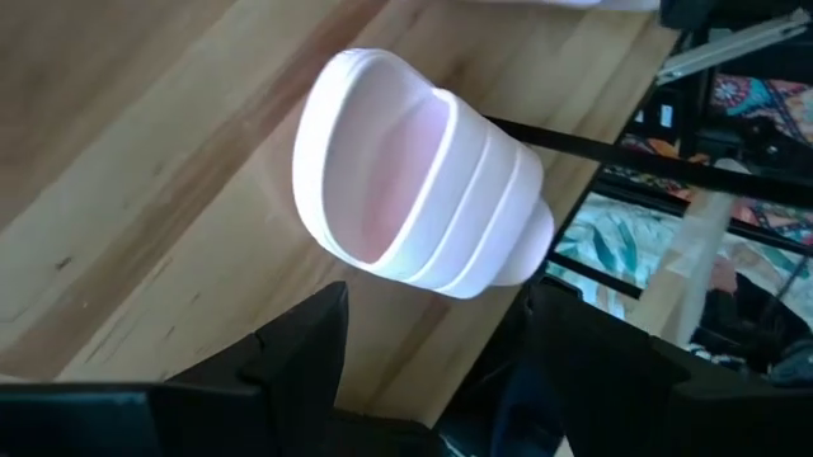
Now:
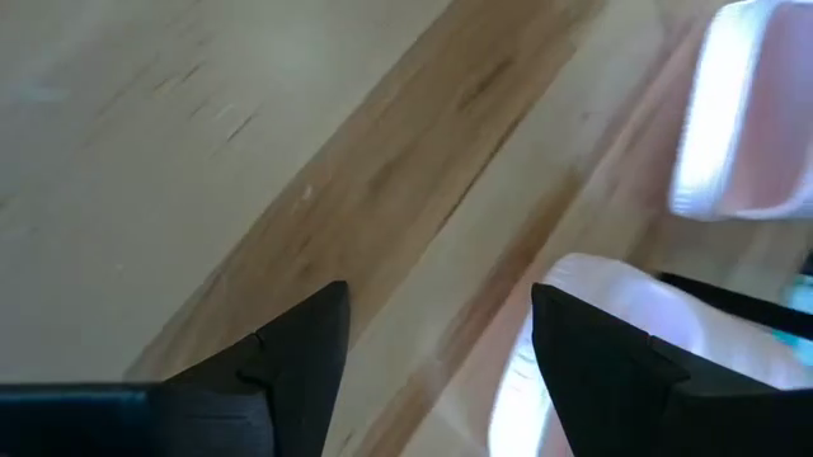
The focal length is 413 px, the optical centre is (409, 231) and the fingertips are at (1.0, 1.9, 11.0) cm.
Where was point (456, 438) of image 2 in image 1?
[267, 198]
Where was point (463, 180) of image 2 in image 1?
out of view
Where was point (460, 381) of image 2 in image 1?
[271, 145]
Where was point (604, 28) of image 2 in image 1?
out of view
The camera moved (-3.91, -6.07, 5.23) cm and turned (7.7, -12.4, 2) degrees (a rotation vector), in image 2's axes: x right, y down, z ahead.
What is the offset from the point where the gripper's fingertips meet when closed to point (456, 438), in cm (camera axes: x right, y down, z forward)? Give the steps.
Match in image 1: (267, 198)
Lens distortion: small
With the camera's turn undone = (267, 198) rotated by (-7.7, 12.4, -2) degrees = (362, 257)
Parallax in y = 257 - 438 = -181 px
Pixels from centre = 257 - 231 = 26 px
Depth = (focal length * move down - pixels from centre * move ahead) / parallax = (413 * (-6.07) - 26 * 5.23) / (-181) = (-2506.91 - 135.98) / (-181) = -2642.89 / (-181) = 14.6 cm
Right of the camera = (x - centre x) * depth / focal length = (456 - 409) * 14.6 / 413 = 1.7 cm
Down from the camera = (y - centre y) * depth / focal length = (438 - 231) * 14.6 / 413 = 7.3 cm
Offset = (right, down, depth) - fingertips = (1.7, 7.3, 14.6) - (1.0, 1.9, 11.0) = (0.7, 5.4, 3.6) cm
Between the fingers? no
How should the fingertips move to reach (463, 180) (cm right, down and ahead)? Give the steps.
Match in image 1: out of view, so can't triangulate
Depth ≈ 11.9 cm
Right of the camera = (x - centre x) * depth / focal length = (463 - 409) * 11.9 / 413 = 1.6 cm
Down from the camera = (y - centre y) * depth / focal length = (180 - 231) * 11.9 / 413 = -1.5 cm
Offset = (right, down, depth) - fingertips = (1.6, -1.5, 11.9) - (1.0, 1.9, 11.0) = (0.6, -3.4, 0.9) cm
Between the fingers? no
